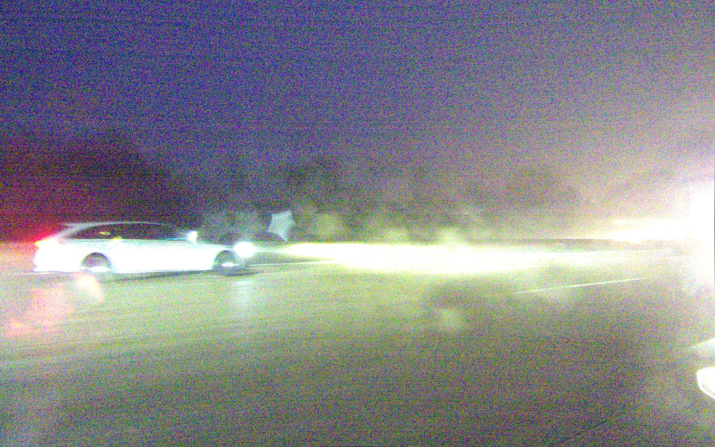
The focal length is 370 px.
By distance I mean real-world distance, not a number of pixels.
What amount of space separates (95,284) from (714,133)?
48.8 m

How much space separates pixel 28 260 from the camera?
8.12 metres

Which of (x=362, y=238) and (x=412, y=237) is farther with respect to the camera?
(x=412, y=237)

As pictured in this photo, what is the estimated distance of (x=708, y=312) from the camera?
6.75m

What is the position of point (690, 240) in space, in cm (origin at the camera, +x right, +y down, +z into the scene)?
(3277, 140, 3637)

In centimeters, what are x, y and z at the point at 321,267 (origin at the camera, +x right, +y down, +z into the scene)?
(-125, 129, 1200)

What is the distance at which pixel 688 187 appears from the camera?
3640cm

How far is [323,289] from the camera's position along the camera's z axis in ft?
27.1

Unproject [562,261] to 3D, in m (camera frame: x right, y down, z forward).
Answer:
(8.26, 1.39, 14.97)

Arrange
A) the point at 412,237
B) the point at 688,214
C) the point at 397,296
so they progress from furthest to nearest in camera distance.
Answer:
the point at 688,214 > the point at 412,237 > the point at 397,296

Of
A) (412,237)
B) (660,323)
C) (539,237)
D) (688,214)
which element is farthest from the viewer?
(688,214)

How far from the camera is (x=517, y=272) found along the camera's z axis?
38.6ft

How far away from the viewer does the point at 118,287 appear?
26.1 feet

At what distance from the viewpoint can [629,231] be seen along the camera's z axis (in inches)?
2203

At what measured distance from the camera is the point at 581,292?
8.32 m

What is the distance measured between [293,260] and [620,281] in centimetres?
1067

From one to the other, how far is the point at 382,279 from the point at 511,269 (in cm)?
532

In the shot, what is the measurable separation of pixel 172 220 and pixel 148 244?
42945 mm

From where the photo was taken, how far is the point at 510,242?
861 inches

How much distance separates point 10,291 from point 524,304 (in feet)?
33.1

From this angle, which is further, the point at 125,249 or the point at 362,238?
the point at 362,238

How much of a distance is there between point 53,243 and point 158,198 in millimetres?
41886

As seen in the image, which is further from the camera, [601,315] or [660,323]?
[601,315]
